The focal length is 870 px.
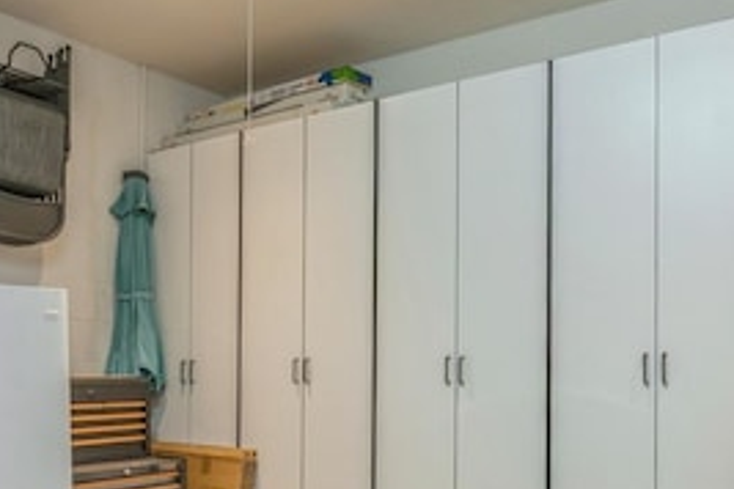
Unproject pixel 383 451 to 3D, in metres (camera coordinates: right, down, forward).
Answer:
(0.07, 0.83, 3.38)

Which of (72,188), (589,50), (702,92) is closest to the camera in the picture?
(702,92)

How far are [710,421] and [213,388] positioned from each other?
217cm

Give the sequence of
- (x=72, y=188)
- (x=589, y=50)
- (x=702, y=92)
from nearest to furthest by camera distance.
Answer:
(x=702, y=92) → (x=589, y=50) → (x=72, y=188)

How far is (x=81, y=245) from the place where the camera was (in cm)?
408

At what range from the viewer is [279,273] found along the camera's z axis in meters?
3.78

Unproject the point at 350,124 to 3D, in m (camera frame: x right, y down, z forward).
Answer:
(-0.06, -0.47, 3.65)

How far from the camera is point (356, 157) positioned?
3.61 m

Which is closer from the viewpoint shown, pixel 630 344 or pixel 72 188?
pixel 630 344

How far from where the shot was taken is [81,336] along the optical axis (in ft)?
13.3

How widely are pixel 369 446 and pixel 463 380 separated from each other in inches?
19.8

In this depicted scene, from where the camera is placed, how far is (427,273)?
336 centimetres

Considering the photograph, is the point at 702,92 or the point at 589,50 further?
the point at 589,50

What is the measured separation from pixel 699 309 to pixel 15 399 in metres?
2.25

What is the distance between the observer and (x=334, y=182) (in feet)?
12.0

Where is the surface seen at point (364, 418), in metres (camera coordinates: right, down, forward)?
(-0.01, 0.71, 3.44)

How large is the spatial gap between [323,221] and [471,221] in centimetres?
69

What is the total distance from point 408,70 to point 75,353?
2031mm

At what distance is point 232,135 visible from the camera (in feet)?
13.2

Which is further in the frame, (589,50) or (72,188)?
(72,188)

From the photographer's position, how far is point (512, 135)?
322 cm

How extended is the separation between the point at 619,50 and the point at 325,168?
4.15 ft

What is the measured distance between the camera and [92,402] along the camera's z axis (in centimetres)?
353
